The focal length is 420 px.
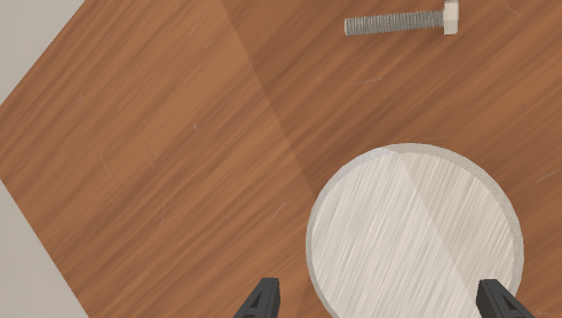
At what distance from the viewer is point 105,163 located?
25.7 cm

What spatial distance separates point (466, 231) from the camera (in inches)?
5.74

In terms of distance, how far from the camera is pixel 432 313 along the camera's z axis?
0.489ft

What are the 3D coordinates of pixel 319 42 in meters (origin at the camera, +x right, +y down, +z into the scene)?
(0.020, -0.056, 0.208)

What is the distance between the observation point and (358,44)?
20.1cm

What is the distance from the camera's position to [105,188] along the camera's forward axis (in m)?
0.26

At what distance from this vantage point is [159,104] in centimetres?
24.4

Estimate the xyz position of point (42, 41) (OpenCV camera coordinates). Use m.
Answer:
(-0.144, -0.071, 0.280)

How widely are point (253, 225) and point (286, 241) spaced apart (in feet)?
0.07

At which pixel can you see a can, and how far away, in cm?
(411, 247), 15.3 cm

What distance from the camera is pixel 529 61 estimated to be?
17.1 centimetres

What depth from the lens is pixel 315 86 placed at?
8.20 inches

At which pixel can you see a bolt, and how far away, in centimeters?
(405,21), 18.4 centimeters
